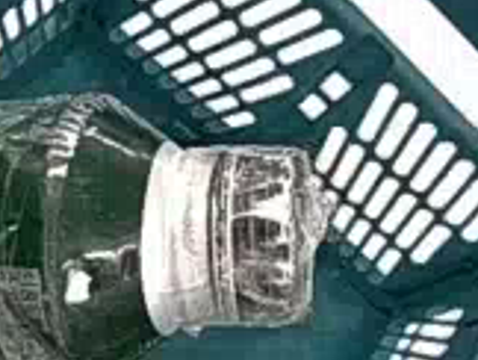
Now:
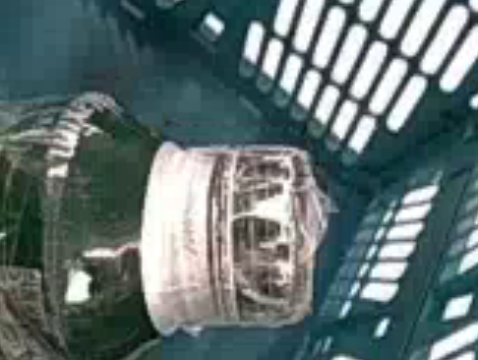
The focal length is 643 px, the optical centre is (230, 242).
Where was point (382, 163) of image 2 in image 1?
[404, 288]
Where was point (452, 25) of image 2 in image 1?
[477, 191]
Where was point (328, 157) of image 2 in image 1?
[356, 276]
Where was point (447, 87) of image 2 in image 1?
[468, 237]
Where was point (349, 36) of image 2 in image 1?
[383, 184]
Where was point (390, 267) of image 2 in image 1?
out of view
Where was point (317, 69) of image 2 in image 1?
[351, 203]
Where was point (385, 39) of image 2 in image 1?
[414, 192]
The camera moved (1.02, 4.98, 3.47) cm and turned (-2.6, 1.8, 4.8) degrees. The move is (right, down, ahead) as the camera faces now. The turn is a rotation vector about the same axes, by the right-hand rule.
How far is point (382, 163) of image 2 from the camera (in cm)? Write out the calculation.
Match in image 1: (404, 288)
Lens distortion: small
With the camera's turn undone = (404, 288) rotated by (2.6, -1.8, -4.8) degrees = (384, 245)
Shift in y = 245 - 163 = 82 px
Pixels from centre = 245 - 242 = 3 px
Depth = (focal length · move down - pixels from centre · move ahead) / shift = (643 · 4.98 - 3 · 3.47) / 82 = (3202.14 - 10.41) / 82 = 3191.73 / 82 = 38.9 cm
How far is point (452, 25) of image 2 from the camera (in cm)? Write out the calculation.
Match in image 1: (477, 191)
Lens distortion: small
With the camera's turn undone = (477, 191) rotated by (2.6, -1.8, -4.8) degrees = (449, 143)
Shift in y = 143 - 25 = 118 px
Pixels from centre = 143 - 242 = -99 px
Depth = (focal length · move down - pixels from centre · move ahead) / shift = (643 · 4.98 - (-99) · 3.47) / 118 = (3202.14 - (-343.53)) / 118 = 3545.67 / 118 = 30.0 cm
